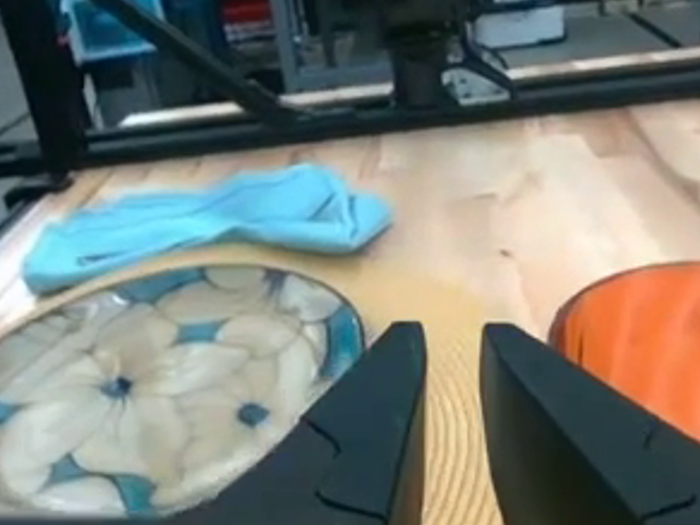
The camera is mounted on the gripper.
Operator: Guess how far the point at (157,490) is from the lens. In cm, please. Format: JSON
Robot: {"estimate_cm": 33.8}
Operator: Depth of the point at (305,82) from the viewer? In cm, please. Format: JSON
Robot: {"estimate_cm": 280.8}
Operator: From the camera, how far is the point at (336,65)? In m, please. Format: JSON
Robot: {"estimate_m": 3.087}
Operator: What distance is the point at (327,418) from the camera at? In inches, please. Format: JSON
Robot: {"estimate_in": 3.0}
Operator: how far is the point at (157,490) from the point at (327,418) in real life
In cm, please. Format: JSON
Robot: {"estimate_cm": 28.5}
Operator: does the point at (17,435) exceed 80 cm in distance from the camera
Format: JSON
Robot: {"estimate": false}
